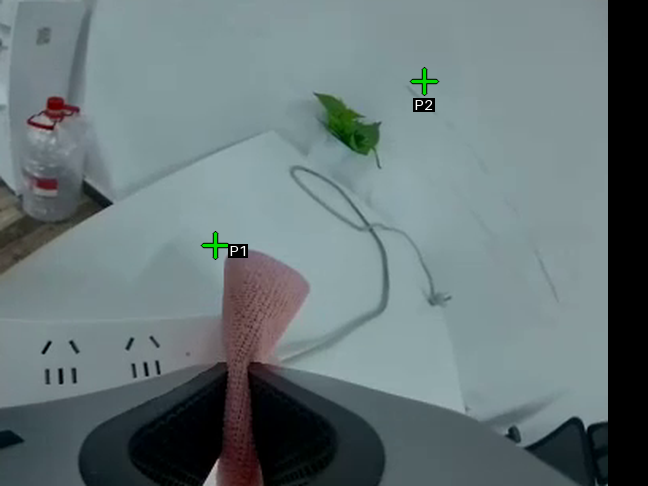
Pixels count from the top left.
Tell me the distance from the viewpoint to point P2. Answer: 537 millimetres
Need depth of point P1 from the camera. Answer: 230 millimetres
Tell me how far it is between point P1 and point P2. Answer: 650 millimetres
